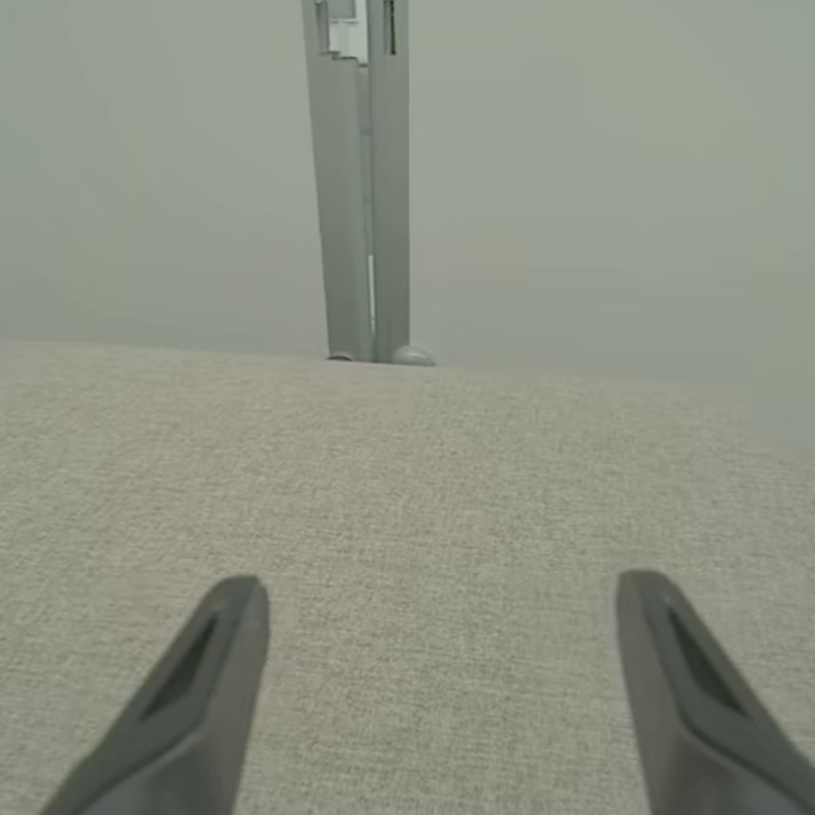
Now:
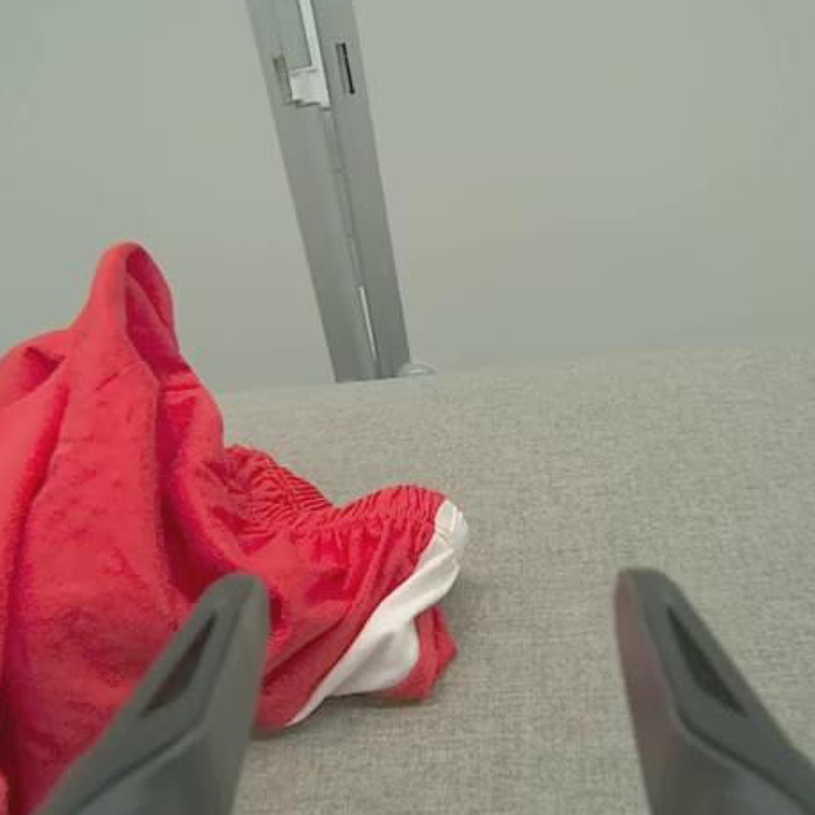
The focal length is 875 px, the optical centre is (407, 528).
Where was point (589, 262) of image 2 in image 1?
[609, 273]
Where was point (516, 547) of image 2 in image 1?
[502, 581]
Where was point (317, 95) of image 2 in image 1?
[356, 49]
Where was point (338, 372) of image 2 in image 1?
[333, 342]
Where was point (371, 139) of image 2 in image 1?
[405, 106]
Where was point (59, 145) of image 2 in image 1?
[75, 55]
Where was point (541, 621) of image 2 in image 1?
[518, 673]
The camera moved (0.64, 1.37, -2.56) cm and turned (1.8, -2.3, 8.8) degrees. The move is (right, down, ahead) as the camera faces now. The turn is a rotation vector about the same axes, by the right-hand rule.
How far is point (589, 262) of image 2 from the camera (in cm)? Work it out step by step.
In image 1: (609, 273)
Lens distortion: small
Without the rotation = (609, 273) rotated by (-1.8, 2.3, -8.8) degrees = (605, 270)
Parallax in x = 605 − 589 = 16 px
Pixels from centre = 605 − 407 = 198 px
Depth = (focal length × move right − pixels from centre × move ahead) ÷ parallax = (875 × 0.64 − 198 × (-2.56)) ÷ 16 = (560 − (-506.88)) ÷ 16 = 1066.88 ÷ 16 = 66.7 cm
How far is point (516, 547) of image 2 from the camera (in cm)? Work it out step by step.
In image 1: (502, 581)
Lens distortion: small
Without the rotation = (502, 581) rotated by (-1.8, 2.3, -8.8) degrees = (547, 591)
Parallax in y = 591 − 547 = 44 px
Pixels from centre = 591 − 528 = 63 px
Depth = (focal length × move down − pixels from centre × move ahead) ÷ parallax = (875 × 1.37 − 63 × (-2.56)) ÷ 44 = (1198.75 − (-161.28)) ÷ 44 = 1360.03 ÷ 44 = 30.9 cm
